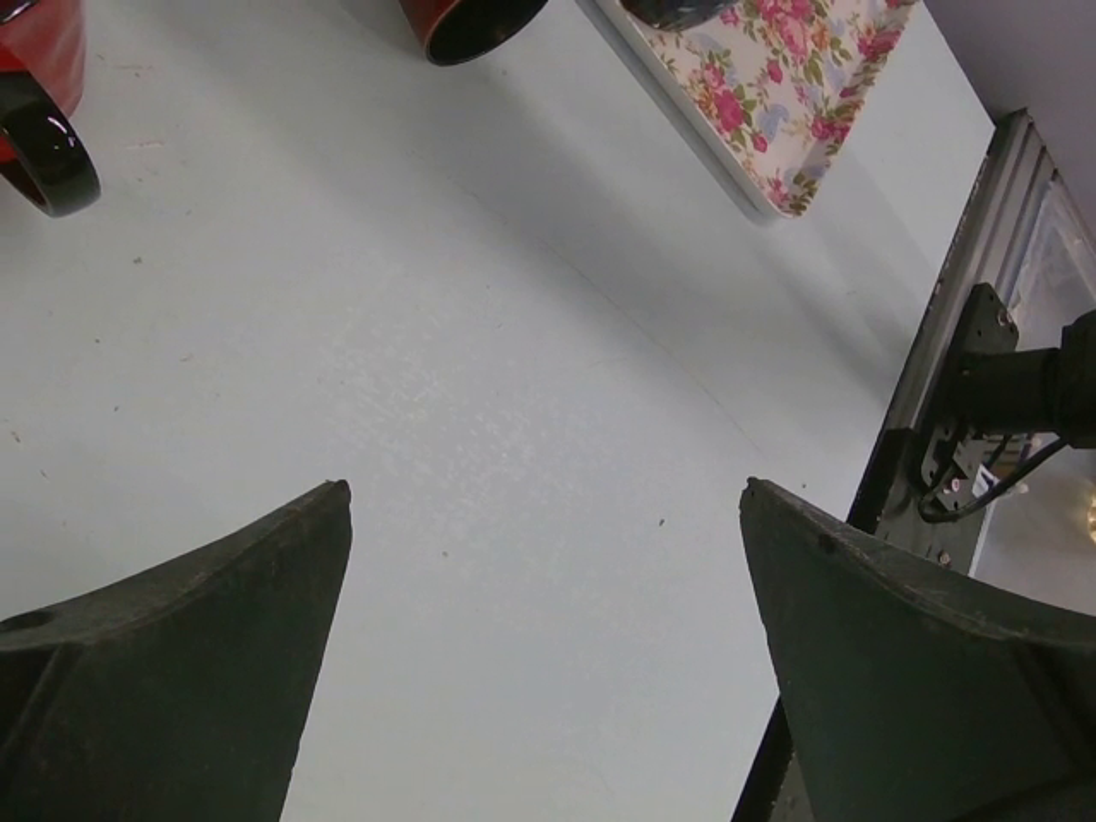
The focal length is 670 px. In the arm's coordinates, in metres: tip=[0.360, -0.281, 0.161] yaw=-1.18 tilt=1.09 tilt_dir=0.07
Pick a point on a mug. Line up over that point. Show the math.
Mug: pixel (43, 158)
Going straight down, the gripper lands at: (362, 497)
Gap right in the image: about -0.105 m
Gap up in the image: about 0.086 m
Image right, in the arm's axes = (cos(yaw), sin(yaw)) = (cos(-1.18), sin(-1.18)) = (0.381, -0.925)
Image up, in the arm's axes = (-sin(yaw), cos(yaw)) = (0.925, 0.381)
Move = gap right * image right + gap up * image up = -0.105 * (0.381, -0.925) + 0.086 * (0.925, 0.381) = (0.040, 0.130) m
New position = tip + move = (0.360, -0.281) + (0.040, 0.130) = (0.400, -0.151) m
Distance to move = sqrt(0.040^2 + 0.130^2) = 0.136 m
Already lined up (within 0.02 m)? 0.136 >= 0.02, so no
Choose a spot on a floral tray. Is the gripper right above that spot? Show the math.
Floral tray: pixel (771, 81)
Going straight down, the gripper lands at: (362, 497)
Gap right in the image: about 0.252 m
Gap up in the image: about 0.266 m
Image right, in the arm's axes = (cos(yaw), sin(yaw)) = (cos(-1.18), sin(-1.18)) = (0.381, -0.925)
Image up, in the arm's axes = (-sin(yaw), cos(yaw)) = (0.925, 0.381)
Move = gap right * image right + gap up * image up = 0.252 * (0.381, -0.925) + 0.266 * (0.925, 0.381) = (0.342, -0.132) m
New position = tip + move = (0.360, -0.281) + (0.342, -0.132) = (0.702, -0.413) m
Distance to move = sqrt(0.342^2 + (-0.132)^2) = 0.367 m
Lined up (within 0.02 m)? 0.367 >= 0.02, so no
